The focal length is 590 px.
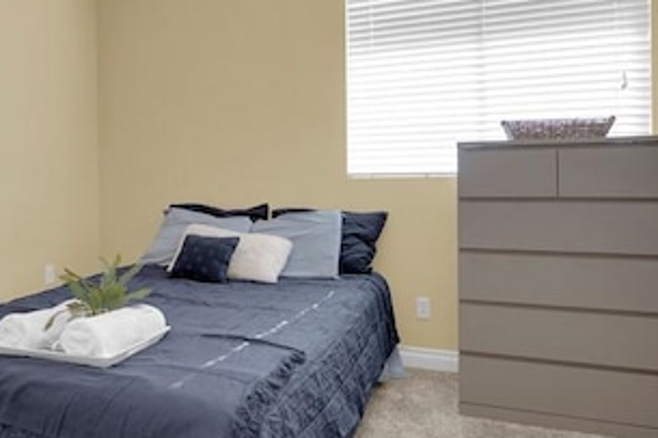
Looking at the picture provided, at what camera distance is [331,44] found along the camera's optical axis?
3437 mm

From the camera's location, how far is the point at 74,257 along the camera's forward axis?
3.79 m

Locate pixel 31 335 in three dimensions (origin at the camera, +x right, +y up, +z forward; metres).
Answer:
(-0.95, -0.37, 1.77)

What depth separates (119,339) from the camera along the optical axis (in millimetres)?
1727

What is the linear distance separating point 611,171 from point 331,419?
152 centimetres

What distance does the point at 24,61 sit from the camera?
10.8ft

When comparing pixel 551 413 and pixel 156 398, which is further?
pixel 551 413

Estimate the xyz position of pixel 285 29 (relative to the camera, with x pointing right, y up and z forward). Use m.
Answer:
(-0.28, 1.16, 3.50)

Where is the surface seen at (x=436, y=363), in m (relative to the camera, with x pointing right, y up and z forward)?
(0.56, -0.78, 3.39)

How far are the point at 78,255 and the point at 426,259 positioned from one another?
2.27m

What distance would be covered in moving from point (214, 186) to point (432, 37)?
1.59 metres

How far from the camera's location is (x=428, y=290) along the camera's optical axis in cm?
340

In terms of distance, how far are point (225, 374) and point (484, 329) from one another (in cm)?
146

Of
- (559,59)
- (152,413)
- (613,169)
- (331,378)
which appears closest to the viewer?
(152,413)

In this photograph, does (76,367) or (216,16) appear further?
(216,16)

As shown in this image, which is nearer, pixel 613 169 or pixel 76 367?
pixel 76 367

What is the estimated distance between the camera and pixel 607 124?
262 cm

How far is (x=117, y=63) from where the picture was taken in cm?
389

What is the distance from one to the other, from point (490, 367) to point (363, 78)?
170 cm

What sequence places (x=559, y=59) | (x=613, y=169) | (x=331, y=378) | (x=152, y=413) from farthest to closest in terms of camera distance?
(x=559, y=59) > (x=613, y=169) > (x=331, y=378) > (x=152, y=413)

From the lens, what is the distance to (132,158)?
3.91 meters

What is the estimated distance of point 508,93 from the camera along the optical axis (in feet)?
10.6

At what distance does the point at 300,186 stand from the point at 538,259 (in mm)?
1433
